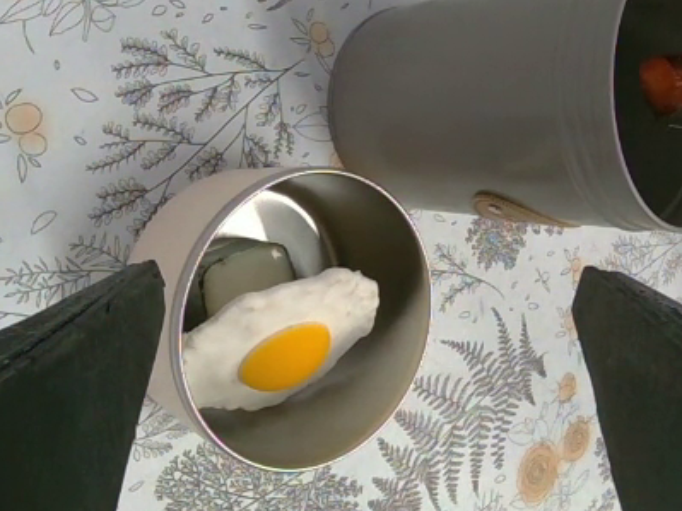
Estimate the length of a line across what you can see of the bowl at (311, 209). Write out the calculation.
Actual span ≈ 11.7 cm
Edge pixels: (263, 169), (309, 467)
Span in the image = √((309 - 263)² + (467 - 169)²) = 302 px
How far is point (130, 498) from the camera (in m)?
0.30
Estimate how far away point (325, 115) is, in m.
0.35
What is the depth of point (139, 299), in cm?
13.5
